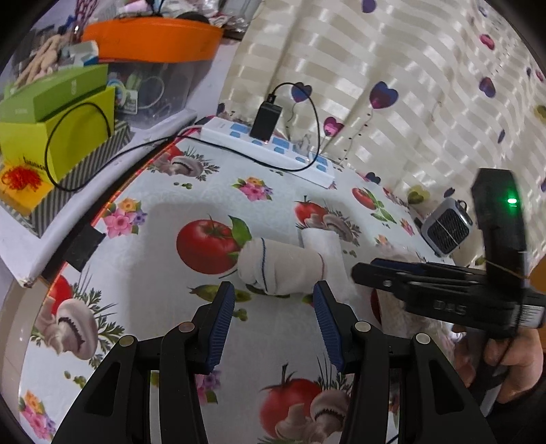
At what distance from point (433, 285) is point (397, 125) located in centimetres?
41.1

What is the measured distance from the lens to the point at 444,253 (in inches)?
16.18

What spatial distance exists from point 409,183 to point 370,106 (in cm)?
25.0

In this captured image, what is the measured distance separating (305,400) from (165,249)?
0.196m

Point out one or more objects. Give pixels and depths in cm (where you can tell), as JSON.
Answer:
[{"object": "white power strip", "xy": [273, 147], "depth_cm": 35.7}, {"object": "orange-lidded bin", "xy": [154, 38]}, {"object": "rolled white cloth", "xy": [322, 244], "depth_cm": 24.5}, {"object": "small grey fan", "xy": [445, 231], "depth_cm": 39.1}]

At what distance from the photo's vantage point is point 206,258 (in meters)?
0.202

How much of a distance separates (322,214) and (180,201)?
207 mm

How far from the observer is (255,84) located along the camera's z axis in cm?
37.8

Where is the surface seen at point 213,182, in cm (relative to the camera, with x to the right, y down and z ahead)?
(-8.1, -6.8, 27.5)

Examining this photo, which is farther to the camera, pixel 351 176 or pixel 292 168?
pixel 351 176

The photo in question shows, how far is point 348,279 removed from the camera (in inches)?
9.97

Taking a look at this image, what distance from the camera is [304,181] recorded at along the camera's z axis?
0.370 meters

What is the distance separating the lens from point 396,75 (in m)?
0.278

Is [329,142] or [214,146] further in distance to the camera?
[329,142]

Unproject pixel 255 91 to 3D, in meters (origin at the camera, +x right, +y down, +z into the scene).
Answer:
(-0.037, -0.313, 0.392)

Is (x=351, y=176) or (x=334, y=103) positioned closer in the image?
(x=334, y=103)

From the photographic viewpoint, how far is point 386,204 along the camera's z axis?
46.5cm

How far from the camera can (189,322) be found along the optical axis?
0.080 metres
